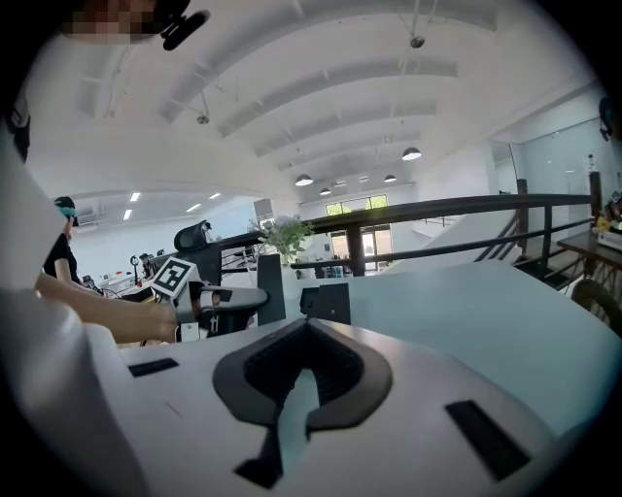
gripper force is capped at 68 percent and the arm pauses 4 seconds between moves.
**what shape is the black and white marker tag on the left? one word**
square

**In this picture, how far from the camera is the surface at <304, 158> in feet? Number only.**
16.5

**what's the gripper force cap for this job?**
the gripper force is capped at 68 percent.

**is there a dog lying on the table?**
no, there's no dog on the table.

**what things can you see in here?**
there's a pale table, a leafy plant, black railings, hanging lamps, a black and white marker, a person's arm and part of a gripper.

